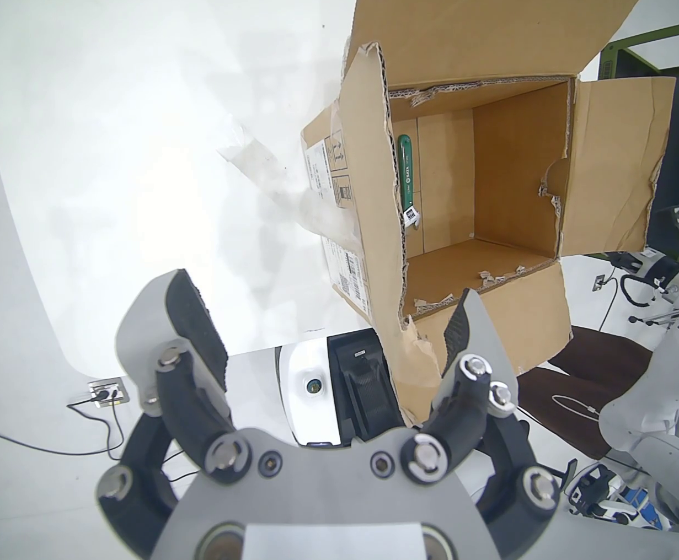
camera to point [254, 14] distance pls About 0.291 metres from the camera.
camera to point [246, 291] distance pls About 0.396 metres from the camera.
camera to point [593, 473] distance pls About 3.070 metres from the camera.
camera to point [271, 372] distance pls About 1.156 metres from the camera.
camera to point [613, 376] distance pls About 0.775 metres from the camera.
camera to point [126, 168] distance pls About 0.295 metres from the camera.
